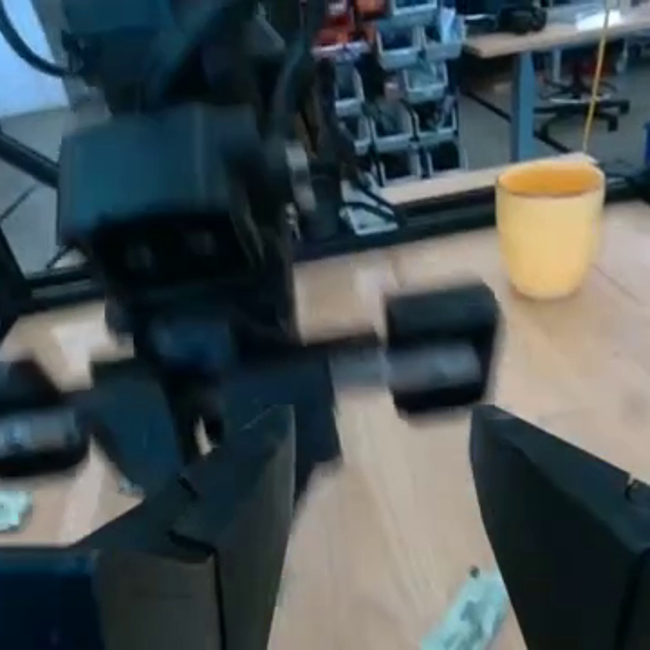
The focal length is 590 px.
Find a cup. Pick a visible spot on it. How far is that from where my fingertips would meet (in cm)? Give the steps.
Where the fingertips would meet: pixel (382, 429), depth ≈ 10.9 cm
Cup: pixel (547, 190), depth ≈ 51.0 cm
Ahead = object depth - fingertip depth = 51.0 - 10.9 = 40.1 cm
Right of the fingertips ≈ 18.4 cm
Down from the fingertips ≈ -14.0 cm
Straight-line distance = sqrt(ahead^2 + right^2 + down^2) = sqrt(40.1^2 + 18.4^2 + (-14.0)^2) = 46.3 cm
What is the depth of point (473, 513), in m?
0.347
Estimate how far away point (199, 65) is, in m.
0.188
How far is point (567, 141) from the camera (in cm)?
313.2
